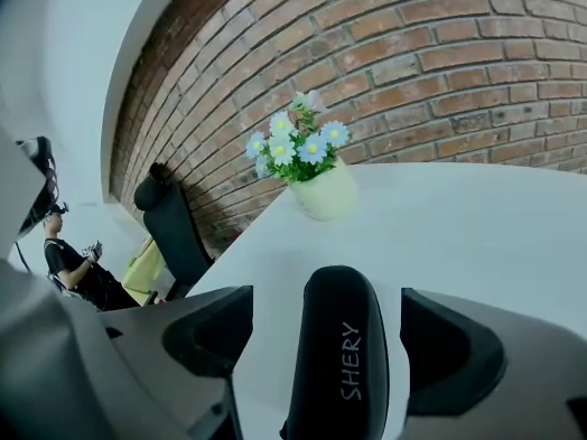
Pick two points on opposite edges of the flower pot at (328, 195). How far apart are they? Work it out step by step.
Actual size ≈ 9.5 cm
Opposite edges: (302, 205), (353, 179)
Size in pixels = √((353 - 302)² + (205 - 179)²) = 57 px
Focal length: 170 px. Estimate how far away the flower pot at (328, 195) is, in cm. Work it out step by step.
Distance = focal length · actual size / size in pixels = 170 · 9.5 / 57 = 28.3 cm
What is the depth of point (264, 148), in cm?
19.3
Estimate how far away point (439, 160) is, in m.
0.429
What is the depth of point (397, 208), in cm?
23.6
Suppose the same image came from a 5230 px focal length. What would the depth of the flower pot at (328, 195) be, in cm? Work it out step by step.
Distance = focal length · actual size / size in pixels = 5230 · 9.5 / 57 = 871.7 cm
